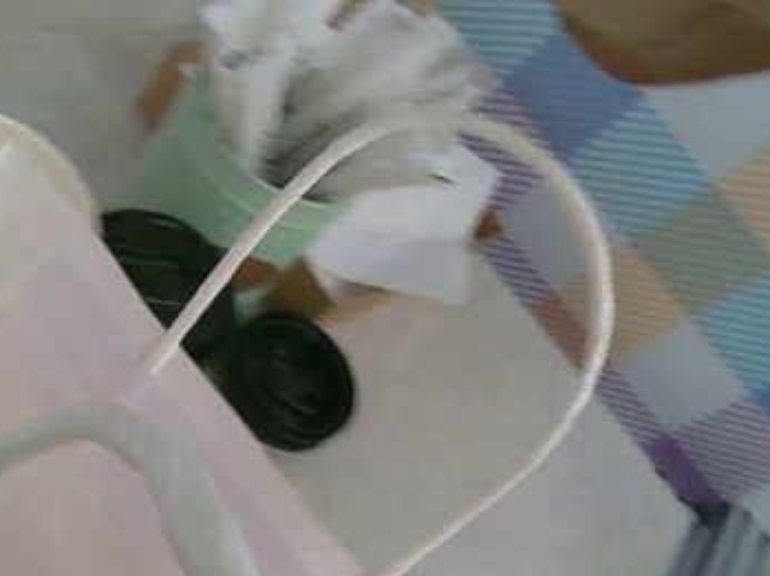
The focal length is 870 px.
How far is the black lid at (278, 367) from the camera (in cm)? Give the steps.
Actual size ≈ 8.6 cm
Endpoints: (246, 324), (329, 435)
Size in pixels = √((329 - 246)² + (435 - 324)²) = 139 px
Depth = focal length × actual size / size in pixels = 870 × 8.6 / 139 = 53.8 cm
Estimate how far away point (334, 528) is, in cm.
55.0
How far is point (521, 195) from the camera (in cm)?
79.2
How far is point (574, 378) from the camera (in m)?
0.76
